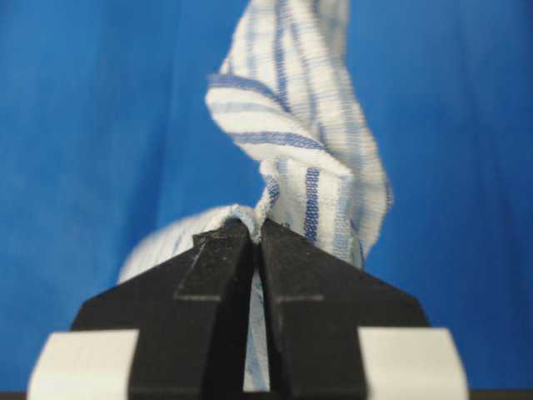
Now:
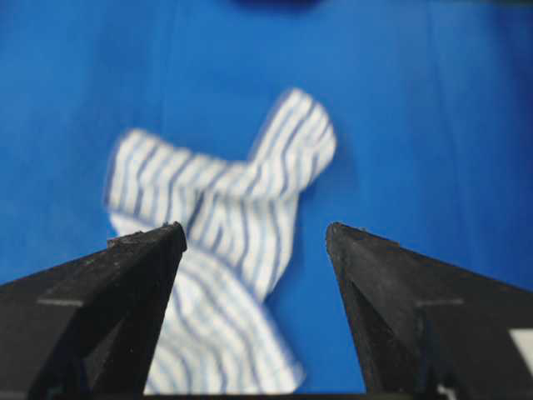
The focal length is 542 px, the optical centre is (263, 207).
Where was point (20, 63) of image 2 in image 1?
[28, 47]
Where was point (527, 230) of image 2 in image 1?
out of view
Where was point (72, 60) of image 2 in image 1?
[80, 44]
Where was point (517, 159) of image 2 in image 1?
out of view
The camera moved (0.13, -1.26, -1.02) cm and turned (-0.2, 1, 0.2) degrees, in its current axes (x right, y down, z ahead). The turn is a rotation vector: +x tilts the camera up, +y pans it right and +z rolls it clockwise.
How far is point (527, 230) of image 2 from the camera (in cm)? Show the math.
In image 1: out of view, so can't triangulate
Depth ~ 42.9 cm
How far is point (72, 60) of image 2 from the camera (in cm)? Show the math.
In image 1: (80, 44)
Lens distortion: small
With the camera's turn undone = (80, 44) rotated by (0.2, -1, -0.2) degrees = (69, 42)
Parallax in y = 42 - 60 = -18 px
Pixels from centre = 42 - 207 = -165 px
Depth = (focal length * move down - pixels from centre * move ahead) / parallax = (542 * (-1.26) - (-165) * (-1.02)) / (-18) = (-682.92 - 168.3) / (-18) = -851.22 / (-18) = 47.3 cm
